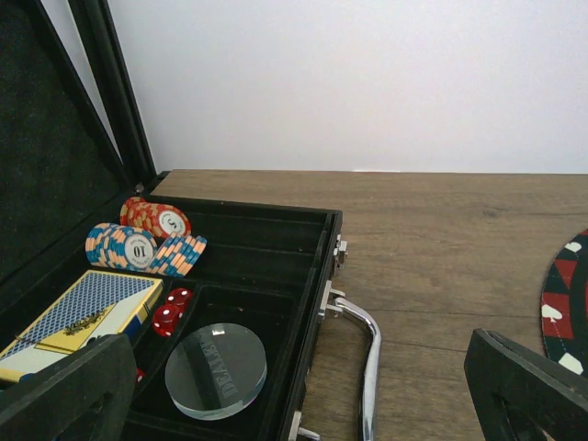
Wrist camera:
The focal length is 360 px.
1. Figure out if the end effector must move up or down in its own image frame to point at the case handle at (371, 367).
down
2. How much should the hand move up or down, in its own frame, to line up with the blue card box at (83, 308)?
down: 0.084 m
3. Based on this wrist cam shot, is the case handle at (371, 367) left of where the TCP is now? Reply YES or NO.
NO
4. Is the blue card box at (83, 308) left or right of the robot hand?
left
